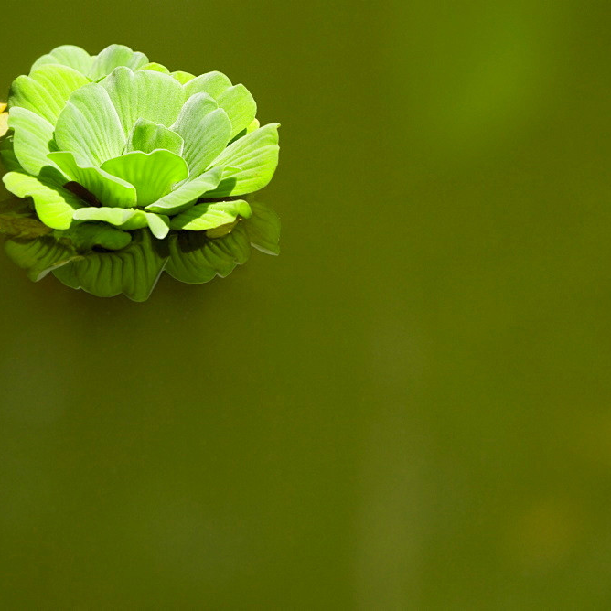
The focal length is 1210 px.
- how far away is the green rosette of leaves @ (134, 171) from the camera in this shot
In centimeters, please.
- roughly 41.6 centimeters
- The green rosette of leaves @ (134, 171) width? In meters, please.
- roughly 0.100 meters
